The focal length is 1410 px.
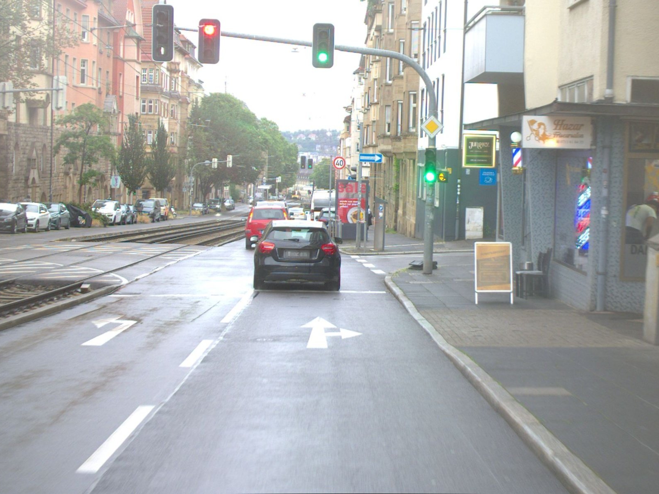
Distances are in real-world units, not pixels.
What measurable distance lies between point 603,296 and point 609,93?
311cm

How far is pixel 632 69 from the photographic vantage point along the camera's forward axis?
849 inches

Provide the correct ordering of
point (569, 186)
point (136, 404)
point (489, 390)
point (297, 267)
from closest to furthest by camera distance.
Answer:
point (136, 404) → point (489, 390) → point (569, 186) → point (297, 267)

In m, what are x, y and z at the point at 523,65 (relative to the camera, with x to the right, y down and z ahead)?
(3.55, -3.29, 25.68)

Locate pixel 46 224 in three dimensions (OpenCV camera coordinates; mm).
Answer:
(-13863, -1075, 69357)

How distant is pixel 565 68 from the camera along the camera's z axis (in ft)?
83.7

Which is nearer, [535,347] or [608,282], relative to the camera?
[535,347]

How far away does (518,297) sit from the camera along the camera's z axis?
25863 millimetres

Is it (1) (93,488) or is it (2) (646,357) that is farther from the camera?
(2) (646,357)

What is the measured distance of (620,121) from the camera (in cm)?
2145

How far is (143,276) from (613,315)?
14023 mm

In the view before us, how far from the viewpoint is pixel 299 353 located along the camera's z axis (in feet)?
53.1

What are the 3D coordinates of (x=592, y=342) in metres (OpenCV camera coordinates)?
(3.24, 1.17, 17.33)

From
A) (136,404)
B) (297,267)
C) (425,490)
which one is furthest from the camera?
(297,267)

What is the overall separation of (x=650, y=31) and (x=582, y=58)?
8.99 ft

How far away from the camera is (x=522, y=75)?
2619cm

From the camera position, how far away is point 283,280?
2777 centimetres

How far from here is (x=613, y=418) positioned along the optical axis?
10365 millimetres

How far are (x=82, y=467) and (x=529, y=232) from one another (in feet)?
71.5

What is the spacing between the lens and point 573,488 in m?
8.24

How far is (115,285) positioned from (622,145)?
12260 millimetres

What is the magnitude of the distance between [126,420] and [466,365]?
5116 millimetres

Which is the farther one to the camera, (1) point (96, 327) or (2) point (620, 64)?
(2) point (620, 64)
